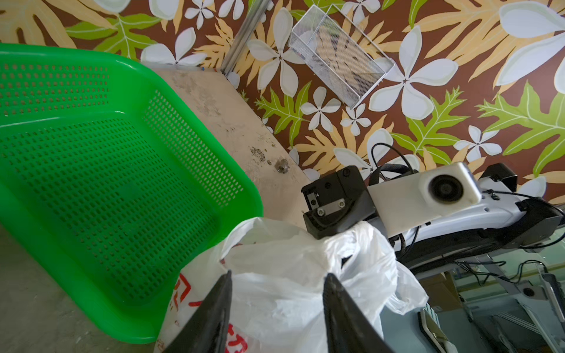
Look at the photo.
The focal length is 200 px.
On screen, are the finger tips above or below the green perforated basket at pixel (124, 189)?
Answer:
Below
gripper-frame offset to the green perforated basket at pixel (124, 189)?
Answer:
256 mm to the left / 81 mm down / 217 mm forward
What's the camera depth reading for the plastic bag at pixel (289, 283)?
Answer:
112 mm
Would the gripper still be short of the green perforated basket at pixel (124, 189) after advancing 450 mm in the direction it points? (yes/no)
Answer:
No
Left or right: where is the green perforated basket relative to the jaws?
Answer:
Left
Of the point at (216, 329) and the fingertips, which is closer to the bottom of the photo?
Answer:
The point at (216, 329)
